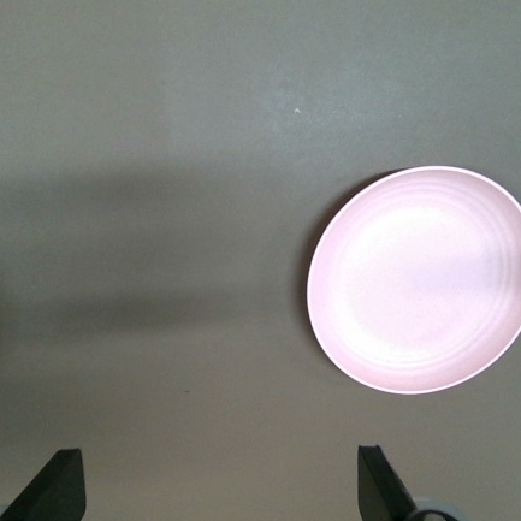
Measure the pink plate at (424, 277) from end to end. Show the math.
True size: about 20.0 cm
Opposite edges: (337, 365), (508, 194)
Size in pixels = sqrt((508 - 337)^2 + (365 - 194)^2) = 242 px
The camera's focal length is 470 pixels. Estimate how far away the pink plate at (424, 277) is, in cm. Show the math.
Depth = focal length * true size / size in pixels = 470 * 20.0 / 242 = 38.8 cm
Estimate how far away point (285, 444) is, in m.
0.452
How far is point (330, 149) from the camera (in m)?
0.376
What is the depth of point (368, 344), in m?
0.417
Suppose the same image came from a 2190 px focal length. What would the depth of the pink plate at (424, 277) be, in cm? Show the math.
Depth = focal length * true size / size in pixels = 2190 * 20.0 / 242 = 181.0 cm
